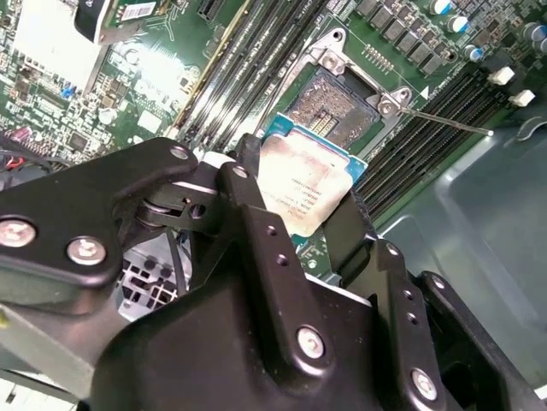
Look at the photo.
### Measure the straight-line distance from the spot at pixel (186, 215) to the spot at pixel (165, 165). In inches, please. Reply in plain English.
The estimated distance from the spot at pixel (165, 165) to the spot at pixel (186, 215) is 0.7 inches.

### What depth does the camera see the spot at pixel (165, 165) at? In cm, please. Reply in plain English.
In camera coordinates, the spot at pixel (165, 165) has a depth of 9.8 centimeters.

